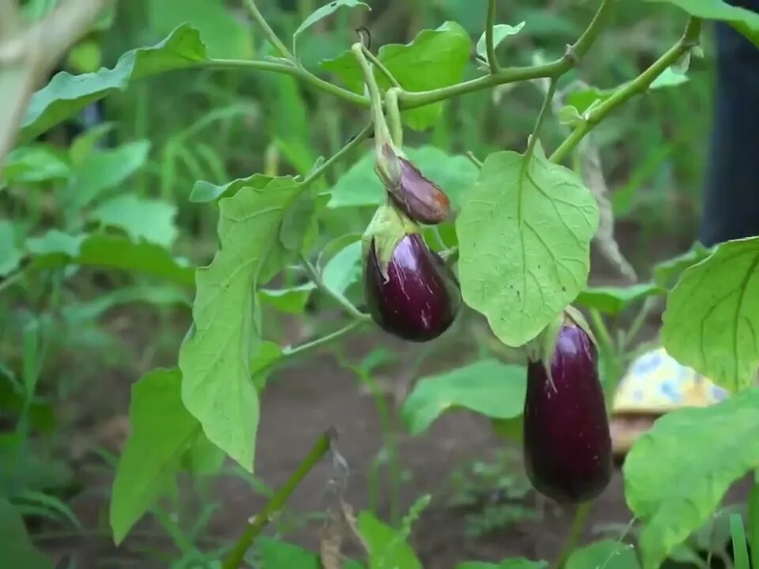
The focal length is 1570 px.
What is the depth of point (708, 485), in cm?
70.1
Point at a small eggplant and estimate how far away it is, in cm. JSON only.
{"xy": [566, 415], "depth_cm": 87.7}
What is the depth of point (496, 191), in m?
0.792
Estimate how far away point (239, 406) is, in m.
0.812
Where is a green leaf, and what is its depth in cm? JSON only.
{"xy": [234, 318], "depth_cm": 81.6}
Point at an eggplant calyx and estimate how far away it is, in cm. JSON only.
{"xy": [386, 234], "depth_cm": 80.7}
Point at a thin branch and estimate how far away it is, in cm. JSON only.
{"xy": [632, 88], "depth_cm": 83.0}
